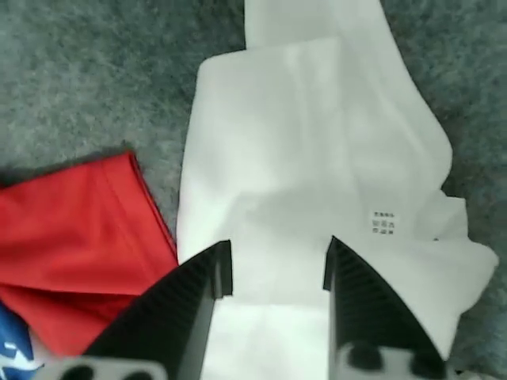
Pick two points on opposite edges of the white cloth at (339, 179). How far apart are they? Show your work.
Actual size: about 12.7 cm
Endpoints: (179, 209), (450, 159)
Apparent size = sqrt((450 - 179)^2 + (209 - 159)^2) = 276 px
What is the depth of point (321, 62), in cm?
14.5
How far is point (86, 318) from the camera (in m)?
0.17
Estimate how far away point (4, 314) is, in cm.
16.3
